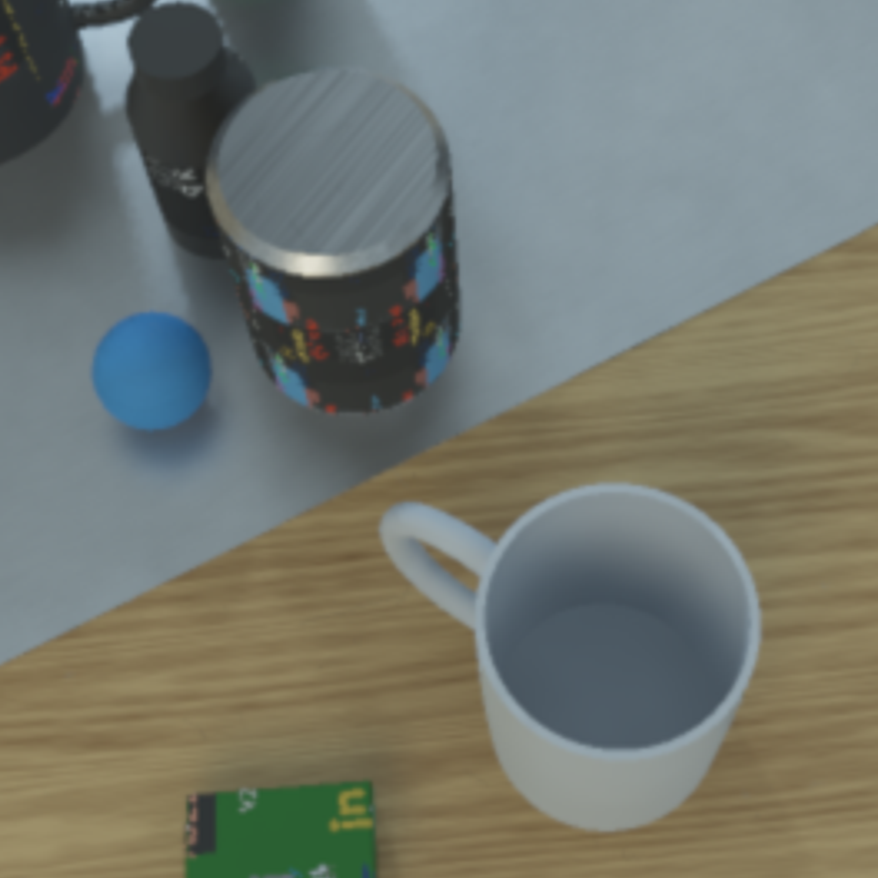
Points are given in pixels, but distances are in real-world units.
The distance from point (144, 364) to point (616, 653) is 0.179 meters.
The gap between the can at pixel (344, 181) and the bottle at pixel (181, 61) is 0.011 meters.
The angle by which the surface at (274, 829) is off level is 0 degrees.
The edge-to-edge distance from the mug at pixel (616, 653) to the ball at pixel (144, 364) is 0.090 meters.
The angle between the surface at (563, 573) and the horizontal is 89 degrees.
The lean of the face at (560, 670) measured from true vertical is 90 degrees.
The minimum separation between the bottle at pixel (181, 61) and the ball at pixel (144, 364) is 0.035 meters.
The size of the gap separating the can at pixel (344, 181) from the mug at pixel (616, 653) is 0.057 meters.
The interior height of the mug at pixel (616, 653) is 0.093 meters.
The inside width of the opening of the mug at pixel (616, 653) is 0.072 meters.
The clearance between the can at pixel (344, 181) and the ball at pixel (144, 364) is 0.015 meters.
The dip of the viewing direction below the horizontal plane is 67 degrees.
